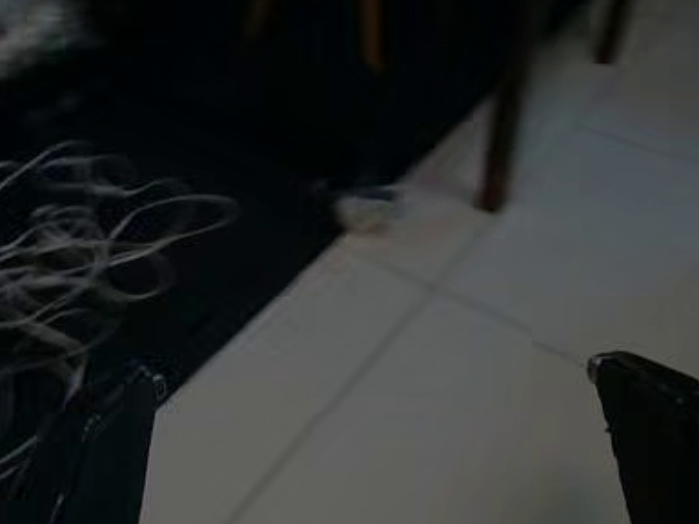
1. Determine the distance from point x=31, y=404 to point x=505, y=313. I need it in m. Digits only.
0.67
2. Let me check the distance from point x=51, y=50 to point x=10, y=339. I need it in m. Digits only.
0.62
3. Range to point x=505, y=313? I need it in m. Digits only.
1.08
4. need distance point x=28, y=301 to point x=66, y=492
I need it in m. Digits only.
1.11
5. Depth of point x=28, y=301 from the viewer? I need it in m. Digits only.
1.09
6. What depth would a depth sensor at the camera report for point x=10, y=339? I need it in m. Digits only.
1.04
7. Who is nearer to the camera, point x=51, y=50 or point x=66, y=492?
point x=66, y=492
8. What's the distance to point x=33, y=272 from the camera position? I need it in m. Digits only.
1.13
